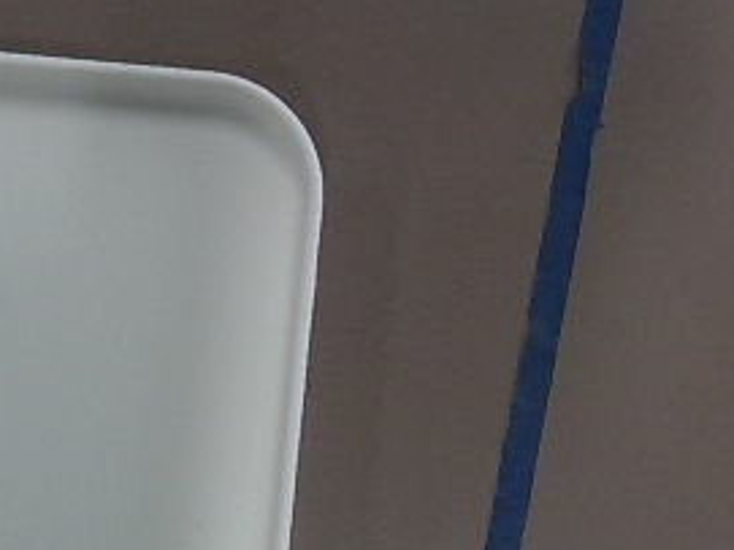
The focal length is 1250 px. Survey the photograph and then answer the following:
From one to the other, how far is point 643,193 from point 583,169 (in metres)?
0.018

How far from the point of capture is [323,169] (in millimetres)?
355

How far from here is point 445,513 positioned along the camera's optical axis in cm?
35.7

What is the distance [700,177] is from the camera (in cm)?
36.2

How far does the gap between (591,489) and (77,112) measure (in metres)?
0.180

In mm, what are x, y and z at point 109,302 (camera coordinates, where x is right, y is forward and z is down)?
(-73, 350, 8)

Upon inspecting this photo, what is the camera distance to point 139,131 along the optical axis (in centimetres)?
35.0

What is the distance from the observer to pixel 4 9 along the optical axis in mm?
349

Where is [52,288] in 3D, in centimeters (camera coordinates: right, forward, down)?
(-8.9, 34.9, 0.4)

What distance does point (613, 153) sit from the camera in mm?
360

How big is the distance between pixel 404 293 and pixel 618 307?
0.061 m

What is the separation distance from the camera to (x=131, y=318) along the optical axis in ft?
1.150

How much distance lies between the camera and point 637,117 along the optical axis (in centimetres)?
36.1

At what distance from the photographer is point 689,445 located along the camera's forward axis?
362 millimetres

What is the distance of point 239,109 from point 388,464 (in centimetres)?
10.9

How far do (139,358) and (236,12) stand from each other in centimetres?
10.2

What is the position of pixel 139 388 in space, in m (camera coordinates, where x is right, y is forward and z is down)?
(-0.064, 0.351, 0.032)

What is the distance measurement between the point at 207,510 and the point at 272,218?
8.5 cm
